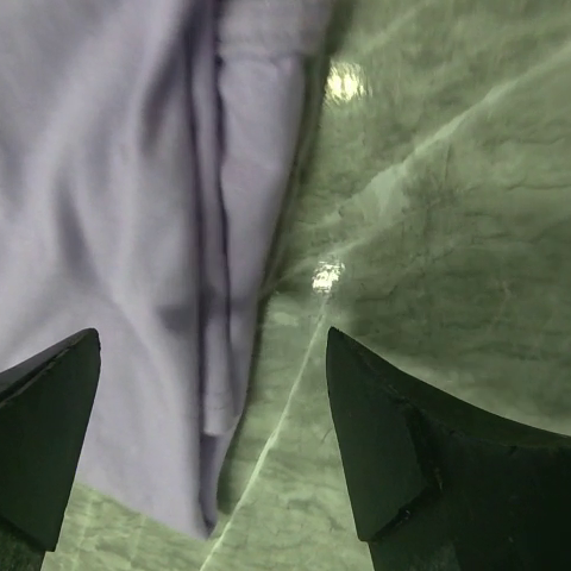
<question>For alignment with the purple cloth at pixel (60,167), would you move the gripper left or right?</question>
<answer>Confirmed: left.</answer>
<question>How far in front of the end effector tip, along its axis, is the purple cloth? Roughly is fine.</question>
<answer>It's 2 inches.</answer>
